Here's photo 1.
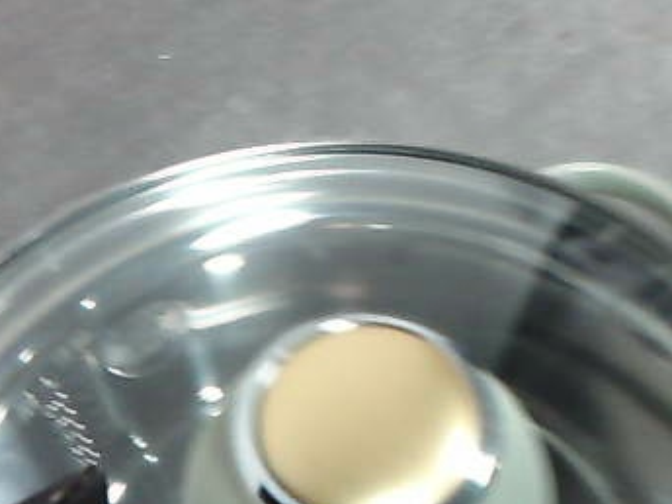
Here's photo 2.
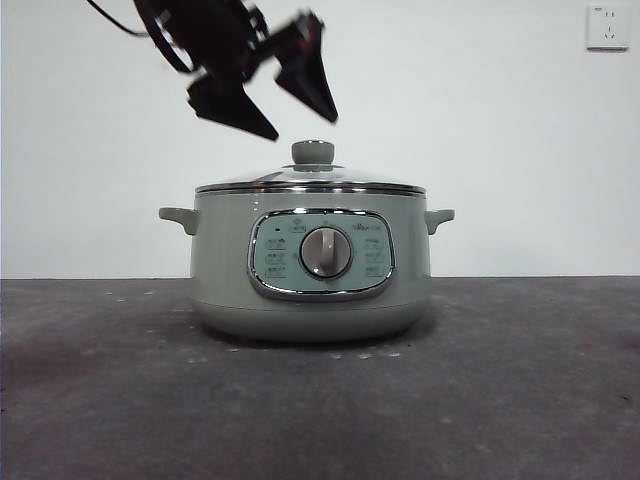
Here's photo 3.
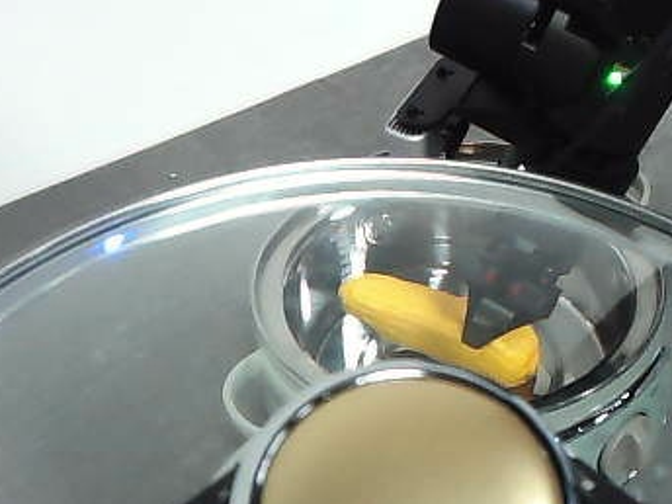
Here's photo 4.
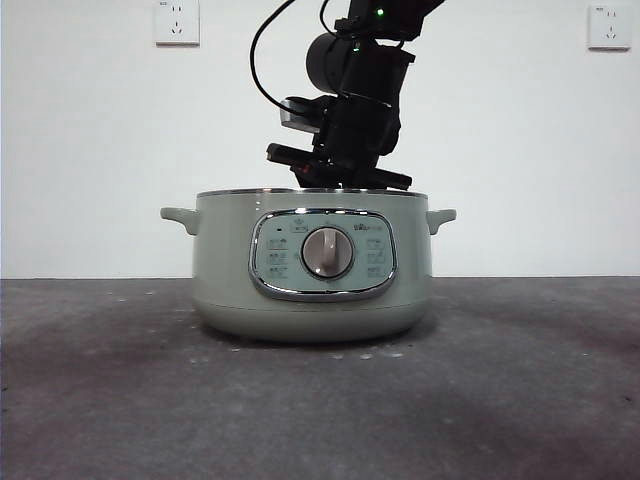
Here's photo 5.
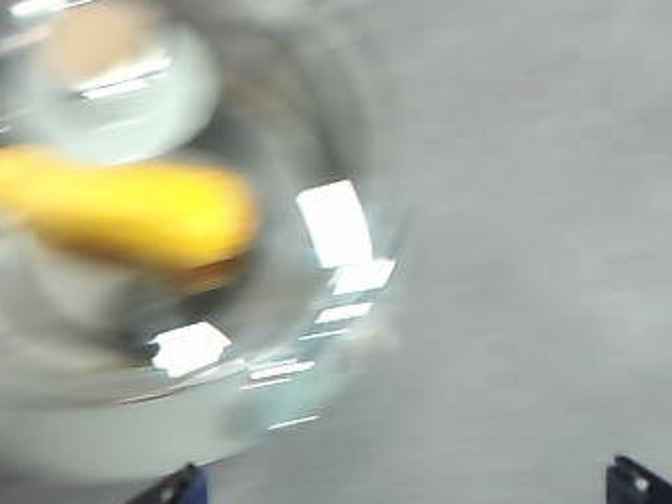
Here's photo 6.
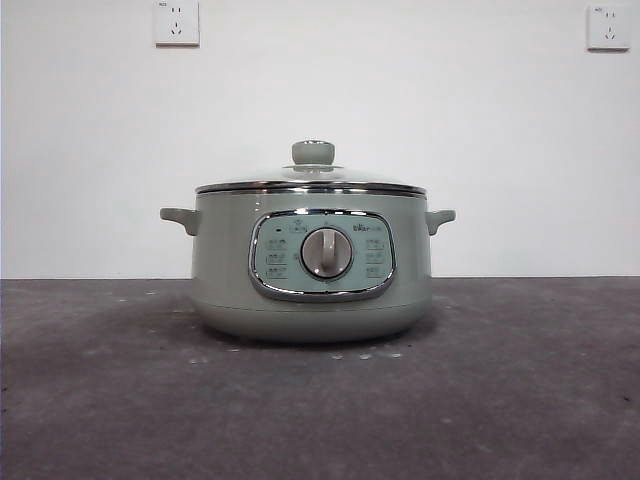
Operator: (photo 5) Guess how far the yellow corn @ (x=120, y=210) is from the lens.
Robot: approx. 36.2 cm
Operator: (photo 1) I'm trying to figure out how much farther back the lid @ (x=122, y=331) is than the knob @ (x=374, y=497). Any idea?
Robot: approx. 9.7 cm
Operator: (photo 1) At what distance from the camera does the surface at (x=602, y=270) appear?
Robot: approx. 25.9 cm
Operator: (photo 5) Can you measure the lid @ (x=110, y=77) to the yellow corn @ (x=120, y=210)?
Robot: approx. 5.2 cm
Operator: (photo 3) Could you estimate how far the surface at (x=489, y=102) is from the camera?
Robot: approx. 41.8 cm
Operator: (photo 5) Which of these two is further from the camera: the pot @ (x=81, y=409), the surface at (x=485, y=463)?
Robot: the surface at (x=485, y=463)
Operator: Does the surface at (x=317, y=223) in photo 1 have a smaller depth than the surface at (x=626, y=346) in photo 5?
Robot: yes
